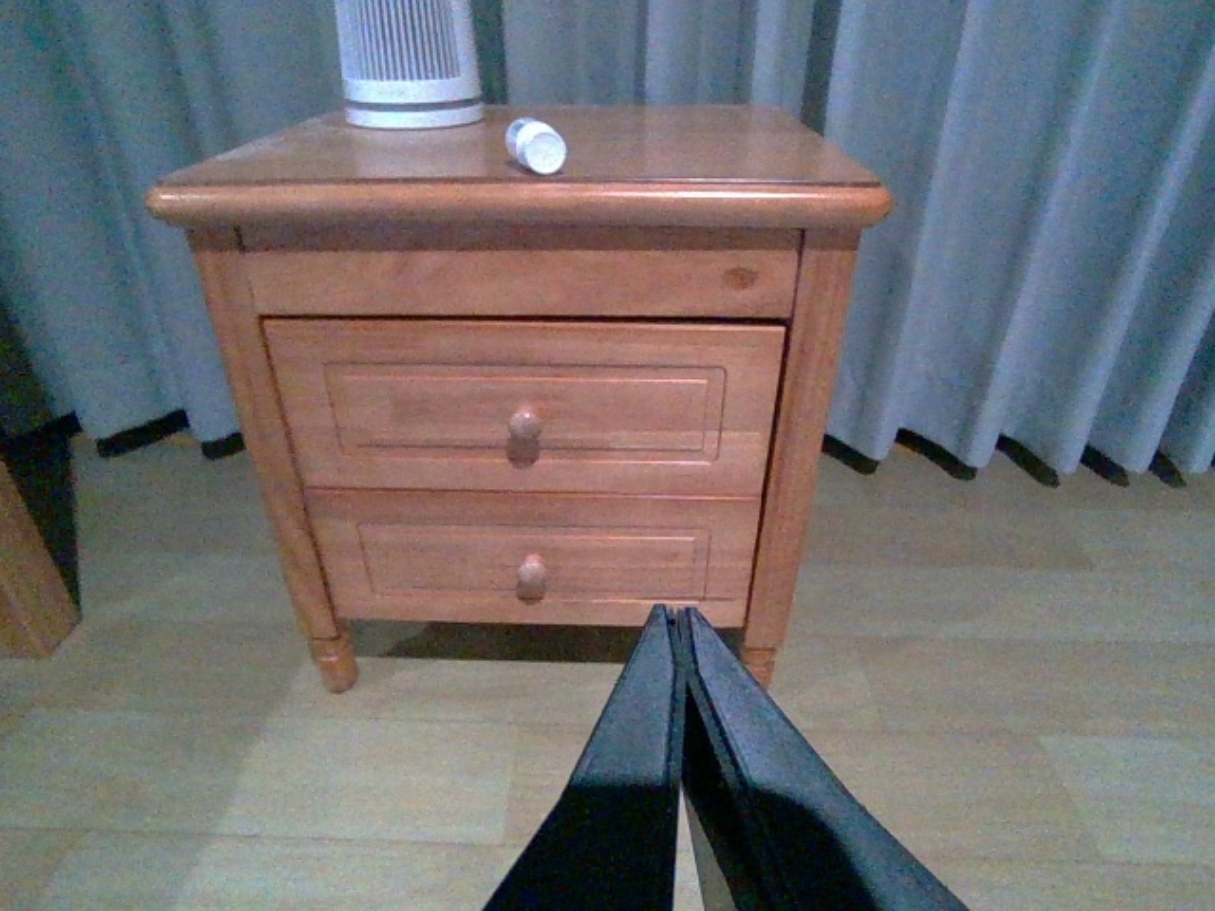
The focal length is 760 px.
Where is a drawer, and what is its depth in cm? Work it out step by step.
Position in the image: (393, 403)
Opposite edges: (284, 402), (771, 411)
Apparent size = √((771 - 284)² + (411 - 402)²) = 487 px
Physical size ≈ 37.7 cm
Depth = focal length · physical size / apparent size = 760 · 37.7 / 487 = 58.8 cm
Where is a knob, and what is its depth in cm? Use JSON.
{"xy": [534, 574], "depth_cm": 66.7}
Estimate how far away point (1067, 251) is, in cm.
94.2
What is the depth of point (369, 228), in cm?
51.0
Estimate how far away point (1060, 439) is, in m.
1.06
